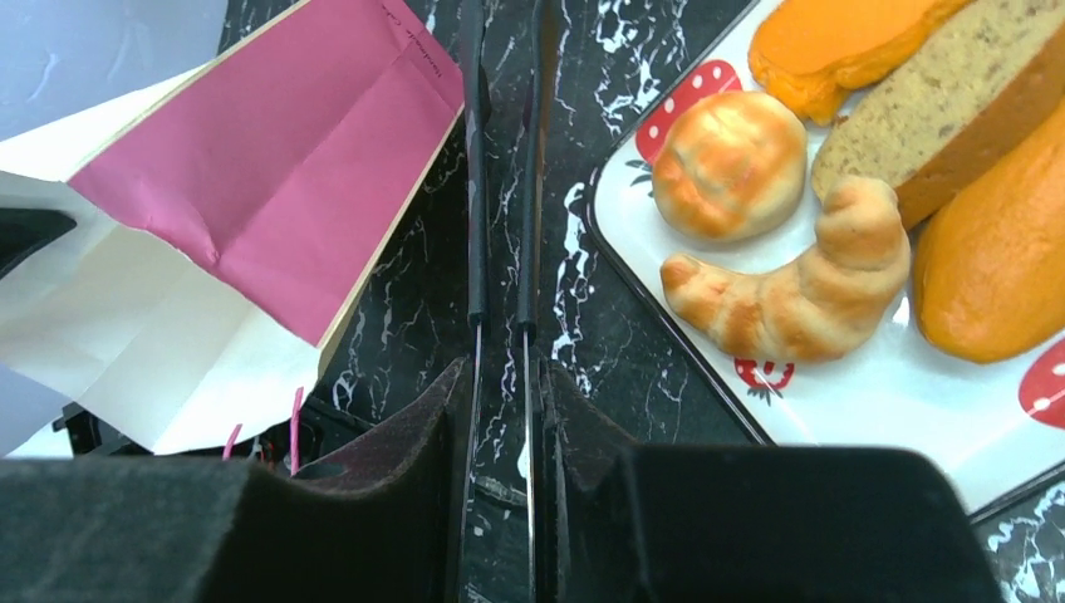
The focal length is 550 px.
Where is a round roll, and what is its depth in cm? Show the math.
Pixel: (732, 161)
Edges: (653, 167), (805, 167)
Size in pixels = 805 − 653 = 152 px
True size ≈ 7.5 cm
Depth = focal length × true size ÷ size in pixels = 550 × 7.5 ÷ 152 = 27.1 cm
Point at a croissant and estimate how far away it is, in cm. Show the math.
Pixel: (791, 295)
Edges: (700, 332), (907, 239)
Size in pixels = √((907 − 700)² + (332 − 239)²) = 227 px
True size ≈ 9.8 cm
Depth = focal length × true size ÷ size in pixels = 550 × 9.8 ÷ 227 = 23.7 cm
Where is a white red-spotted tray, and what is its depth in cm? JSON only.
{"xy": [867, 415], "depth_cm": 26.3}
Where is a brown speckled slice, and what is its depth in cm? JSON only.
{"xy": [955, 113], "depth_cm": 21.0}
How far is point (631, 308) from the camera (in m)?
0.341
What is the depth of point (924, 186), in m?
0.219
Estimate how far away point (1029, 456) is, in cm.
22.6
